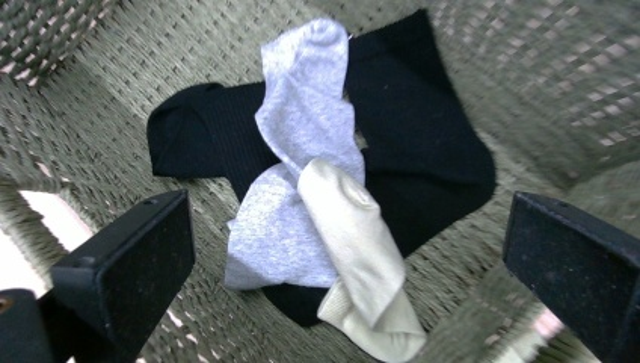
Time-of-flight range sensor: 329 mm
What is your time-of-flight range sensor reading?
It reads 329 mm.
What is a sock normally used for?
It is worn on the foot to keep it warm and comfortable.
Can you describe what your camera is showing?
I see black, grey and off-white socks lying in a woven basket, with the dark tips of my gripper at either side.
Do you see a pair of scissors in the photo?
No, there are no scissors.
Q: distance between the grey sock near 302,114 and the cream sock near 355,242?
3.7 inches.
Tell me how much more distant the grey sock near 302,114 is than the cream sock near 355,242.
1.6 inches.
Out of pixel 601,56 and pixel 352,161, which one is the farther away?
Pixel 352,161.
